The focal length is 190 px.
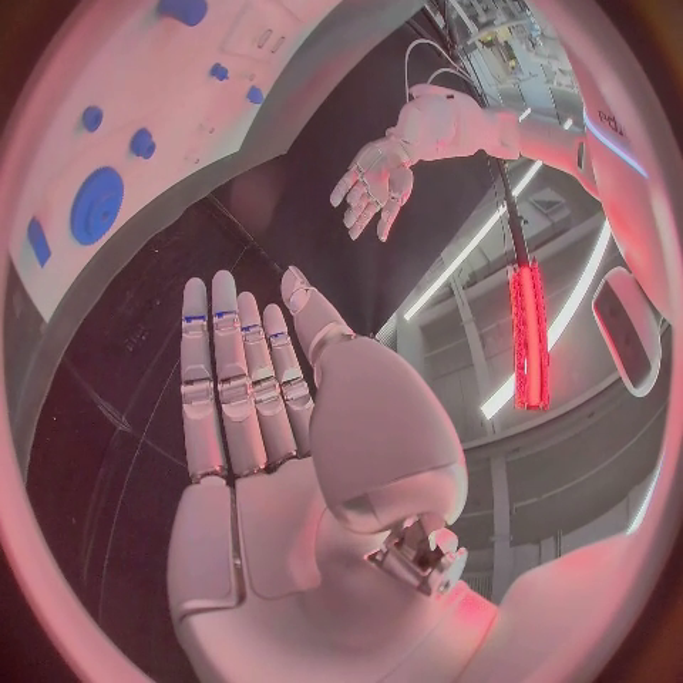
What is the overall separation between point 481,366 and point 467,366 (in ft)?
1.708

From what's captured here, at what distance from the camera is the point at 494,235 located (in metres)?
2.175

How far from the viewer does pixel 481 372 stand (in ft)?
6.141

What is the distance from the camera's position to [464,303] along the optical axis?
226.1 cm

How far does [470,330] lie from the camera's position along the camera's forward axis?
6.975 ft

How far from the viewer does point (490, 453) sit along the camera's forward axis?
128.1 cm

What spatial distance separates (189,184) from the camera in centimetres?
23.1

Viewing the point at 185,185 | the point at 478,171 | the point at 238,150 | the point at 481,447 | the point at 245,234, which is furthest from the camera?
the point at 481,447

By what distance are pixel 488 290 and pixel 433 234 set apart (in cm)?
200.5

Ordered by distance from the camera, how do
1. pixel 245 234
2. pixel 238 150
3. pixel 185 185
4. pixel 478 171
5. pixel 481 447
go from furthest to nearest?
pixel 481 447 → pixel 478 171 → pixel 245 234 → pixel 238 150 → pixel 185 185

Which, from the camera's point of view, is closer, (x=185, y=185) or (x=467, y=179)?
(x=185, y=185)

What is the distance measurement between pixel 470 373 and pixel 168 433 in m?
3.148

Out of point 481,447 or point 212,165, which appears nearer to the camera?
point 212,165

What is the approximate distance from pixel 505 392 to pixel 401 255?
1099 mm

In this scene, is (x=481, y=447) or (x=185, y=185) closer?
(x=185, y=185)

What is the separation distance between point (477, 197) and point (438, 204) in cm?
40.4

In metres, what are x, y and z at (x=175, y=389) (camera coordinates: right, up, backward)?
(-0.617, -0.151, -0.583)

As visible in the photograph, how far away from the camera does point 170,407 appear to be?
550 mm

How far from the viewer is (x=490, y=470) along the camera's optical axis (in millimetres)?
1276

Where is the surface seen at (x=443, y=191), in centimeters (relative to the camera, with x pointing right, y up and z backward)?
(75.3, 83.3, -106.0)

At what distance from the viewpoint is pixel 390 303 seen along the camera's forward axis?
141.1 cm

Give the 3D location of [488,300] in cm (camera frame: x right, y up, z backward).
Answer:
(233.2, 48.3, -234.6)

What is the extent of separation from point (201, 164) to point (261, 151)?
265 mm
